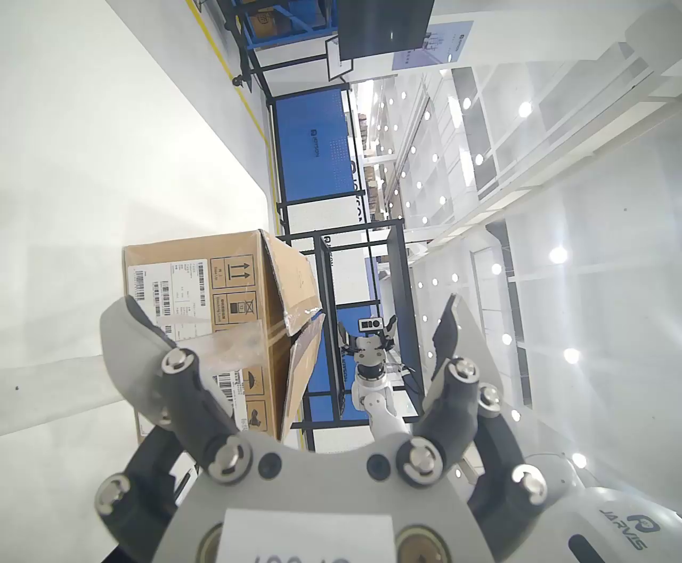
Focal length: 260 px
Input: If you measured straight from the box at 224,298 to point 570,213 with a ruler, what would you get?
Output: 447.5 cm
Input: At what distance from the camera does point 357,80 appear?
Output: 319.8 cm
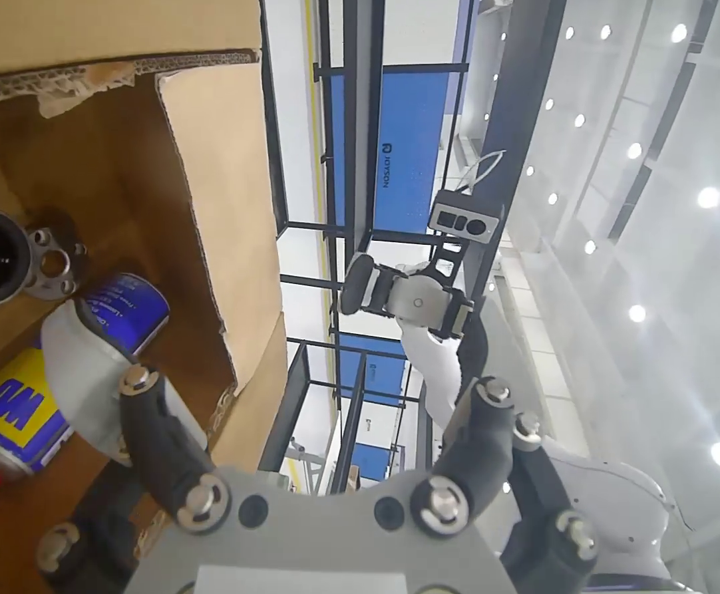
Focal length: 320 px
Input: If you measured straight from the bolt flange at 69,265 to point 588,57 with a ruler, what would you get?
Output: 605.6 cm
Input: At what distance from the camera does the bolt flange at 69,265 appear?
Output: 21.3 cm
